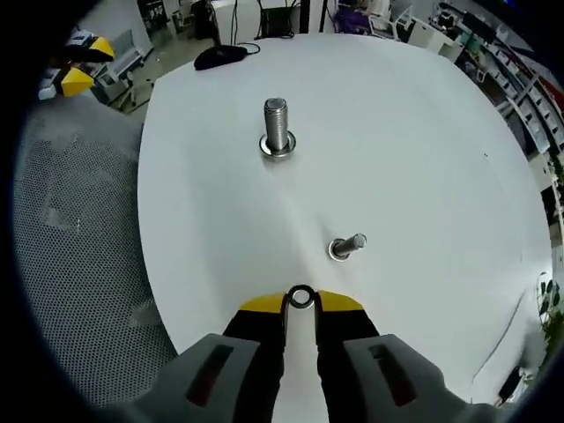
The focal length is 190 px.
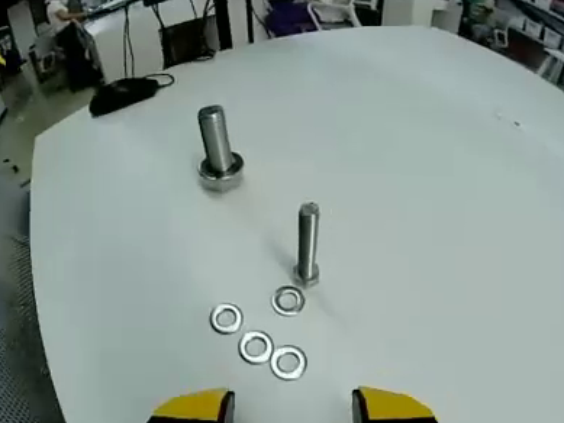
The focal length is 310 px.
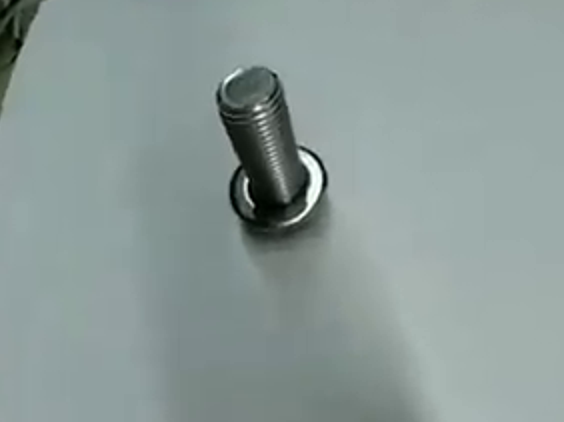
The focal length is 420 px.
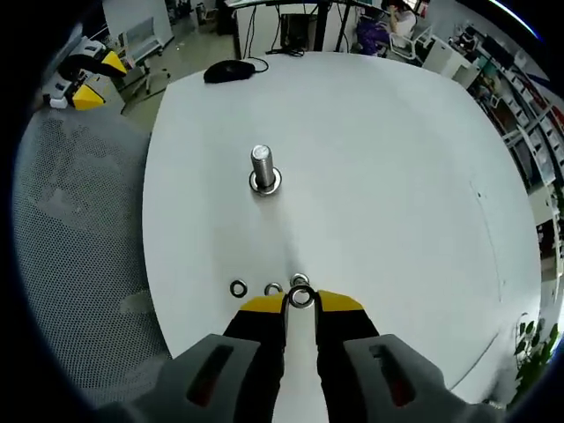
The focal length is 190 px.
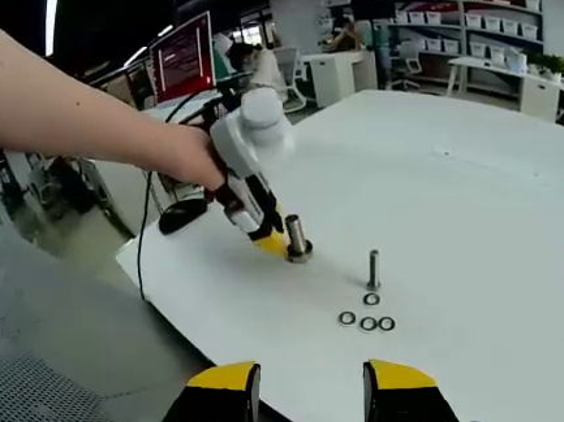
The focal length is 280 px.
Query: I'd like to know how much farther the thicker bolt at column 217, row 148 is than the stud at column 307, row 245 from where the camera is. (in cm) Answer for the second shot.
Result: about 6.5cm
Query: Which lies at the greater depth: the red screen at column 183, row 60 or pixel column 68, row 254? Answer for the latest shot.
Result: pixel column 68, row 254
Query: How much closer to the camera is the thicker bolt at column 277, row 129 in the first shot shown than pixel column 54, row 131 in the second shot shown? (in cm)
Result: 23.6cm
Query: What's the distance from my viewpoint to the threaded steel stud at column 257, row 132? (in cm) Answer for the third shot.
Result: about 12.2cm
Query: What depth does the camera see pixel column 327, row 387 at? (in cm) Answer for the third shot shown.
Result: about 13.4cm
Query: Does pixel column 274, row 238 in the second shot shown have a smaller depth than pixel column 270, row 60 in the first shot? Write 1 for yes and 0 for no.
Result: 1
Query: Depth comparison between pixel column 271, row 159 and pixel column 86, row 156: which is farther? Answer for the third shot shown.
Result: pixel column 86, row 156
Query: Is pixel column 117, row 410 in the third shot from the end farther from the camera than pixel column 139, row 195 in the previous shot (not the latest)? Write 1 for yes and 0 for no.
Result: 0
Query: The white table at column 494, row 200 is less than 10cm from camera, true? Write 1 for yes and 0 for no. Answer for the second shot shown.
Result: 0
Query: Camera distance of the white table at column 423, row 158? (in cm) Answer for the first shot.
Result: about 19.6cm
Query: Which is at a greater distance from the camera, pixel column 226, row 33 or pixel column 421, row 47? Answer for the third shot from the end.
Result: pixel column 226, row 33
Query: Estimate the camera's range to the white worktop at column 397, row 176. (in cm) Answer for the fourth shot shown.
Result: about 23.4cm
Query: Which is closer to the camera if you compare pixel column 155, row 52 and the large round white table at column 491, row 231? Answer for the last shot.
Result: the large round white table at column 491, row 231
